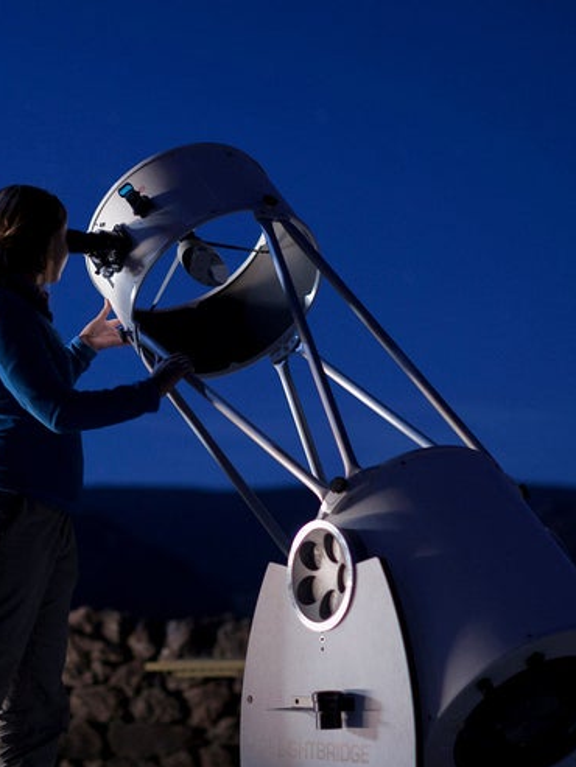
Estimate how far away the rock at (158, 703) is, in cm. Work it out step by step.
Edges: (129, 704), (186, 707)
Physical span ≈ 29.8 cm
Span in pixels = √((186 − 129)² + (707 − 704)²) = 57 px
Focal length ≈ 1580 px
Depth = focal length × physical span / span in pixels = 1580 × 29.8 / 57 = 826.0 cm
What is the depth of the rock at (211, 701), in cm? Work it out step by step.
Edges: (183, 696), (240, 696)
Physical span ≈ 29.2 cm
Span in pixels = 240 − 183 = 57 px
Depth = focal length × physical span / span in pixels = 1580 × 29.2 / 57 = 809.4 cm
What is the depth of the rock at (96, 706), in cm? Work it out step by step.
Edges: (69, 705), (121, 705)
Physical span ≈ 27.9 cm
Span in pixels = 121 − 69 = 52 px
Depth = focal length × physical span / span in pixels = 1580 × 27.9 / 52 = 847.7 cm
